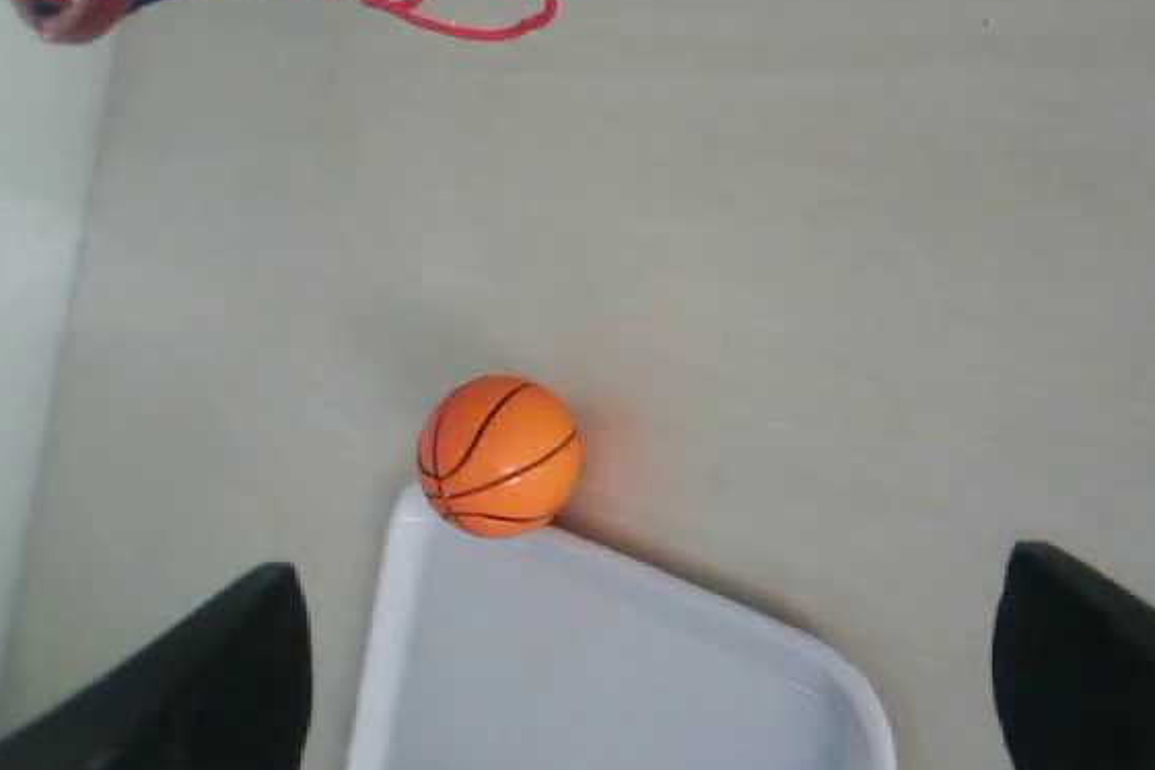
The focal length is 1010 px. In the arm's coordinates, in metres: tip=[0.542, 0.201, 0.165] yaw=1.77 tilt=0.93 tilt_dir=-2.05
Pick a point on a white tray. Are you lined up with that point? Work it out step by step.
White tray: at (614, 729)
Where the gripper would land if lowered vertically: (1148, 587)
Gap right in the image ≈ -0.178 m
Gap up in the image ≈ -0.058 m
Image right, in the arm's axes = (cos(yaw), sin(yaw)) = (cos(1.77), sin(1.77)) = (-0.198, 0.980)
Image up, in the arm's axes = (-sin(yaw), cos(yaw)) = (-0.980, -0.198)
Move = gap right × image right + gap up × image up = -0.178 × (-0.198, 0.980) + (-0.058) × (-0.980, -0.198) = (0.092, -0.163) m
Target = tip + move = (0.542, 0.201) + (0.092, -0.163) = (0.634, 0.038) m
Distance to move = √(0.092² + (-0.163)²) = 0.187 m
Lined up (within 0.02 m)? 0.187 ≥ 0.02, so no
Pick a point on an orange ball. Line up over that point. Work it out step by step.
Orange ball: at (499, 451)
Where the gripper would land if lowered vertically: (1148, 587)
Gap right in the image ≈ -0.176 m
Gap up in the image ≈ 0.033 m
Image right, in the arm's axes = (cos(yaw), sin(yaw)) = (cos(1.77), sin(1.77)) = (-0.198, 0.980)
Image up, in the arm's axes = (-sin(yaw), cos(yaw)) = (-0.980, -0.198)
Move = gap right × image right + gap up × image up = -0.176 × (-0.198, 0.980) + 0.033 × (-0.980, -0.198) = (0.003, -0.179) m
Target = tip + move = (0.542, 0.201) + (0.003, -0.179) = (0.545, 0.022) m
Distance to move = √(0.003² + (-0.179)²) = 0.179 m
Lined up already (within 0.02 m)? 0.179 ≥ 0.02, so no
